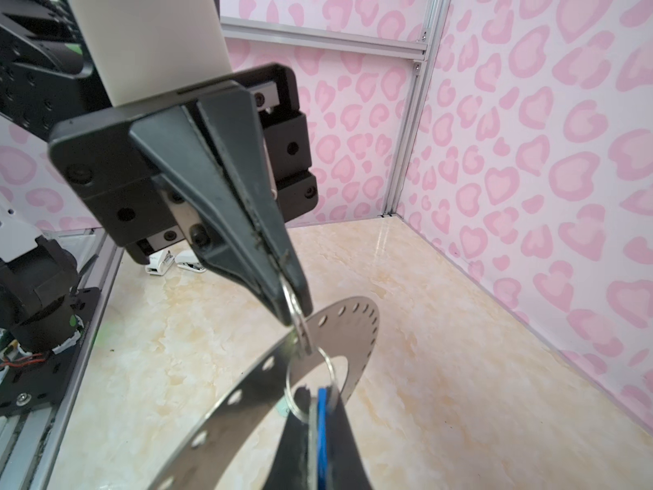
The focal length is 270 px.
Q: Along the viewing direction, how far away is the blue key near column 321, row 423?
A: In camera coordinates, the blue key near column 321, row 423 has a depth of 7.5cm.
Q: Which one is less deep in the scene, pixel column 155, row 384 or pixel column 63, row 214?
A: In the comparison between pixel column 155, row 384 and pixel column 63, row 214, the closer to the camera is pixel column 155, row 384.
Q: How much further from the lens than pixel column 111, row 381 is pixel column 527, row 352?
A: With pixel column 111, row 381 set to zero depth, pixel column 527, row 352 sits at 12.4cm.
Q: What's the distance from my viewpoint to pixel column 541, row 232?
A: The camera is separated from pixel column 541, row 232 by 51.8cm.
Q: Between the blue key near column 321, row 423 and pixel column 541, row 232, how far is it?
A: In the real scene, pixel column 541, row 232 and the blue key near column 321, row 423 are separated by 59.6cm, point to point.
